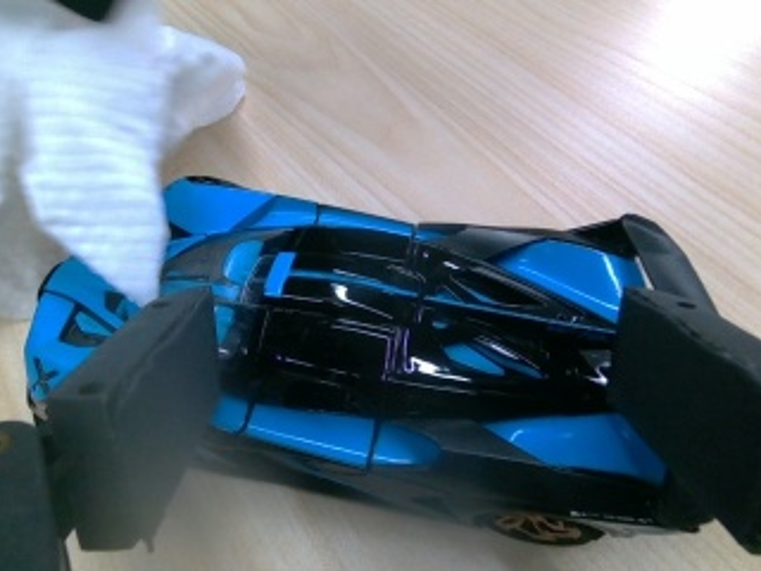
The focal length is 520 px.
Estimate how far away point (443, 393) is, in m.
0.096
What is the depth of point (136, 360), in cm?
6.1
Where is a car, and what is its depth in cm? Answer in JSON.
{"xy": [414, 336], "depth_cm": 9.8}
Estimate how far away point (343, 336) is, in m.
0.098
